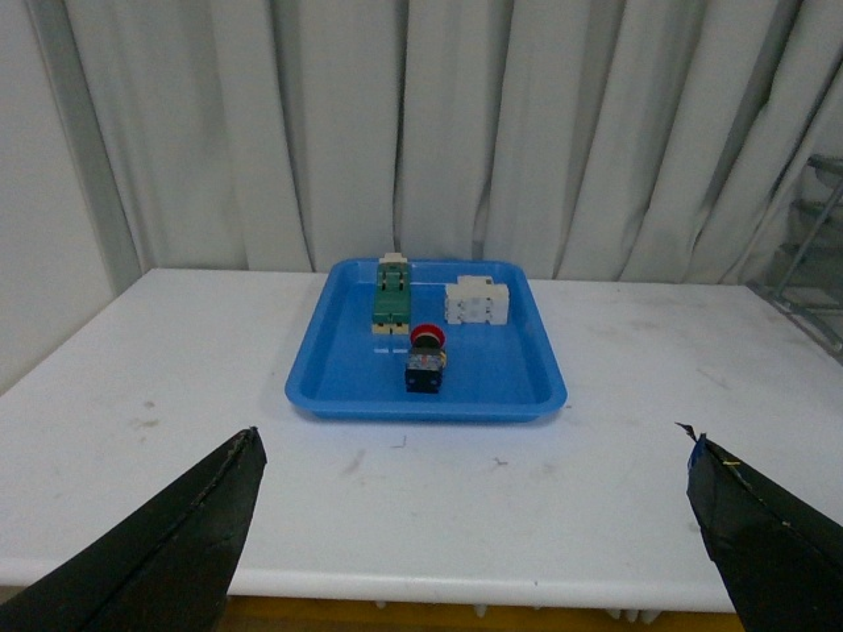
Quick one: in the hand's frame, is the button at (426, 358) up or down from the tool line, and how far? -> Shift 22.2 centimetres down.
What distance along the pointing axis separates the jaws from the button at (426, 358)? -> 35.9 centimetres more.
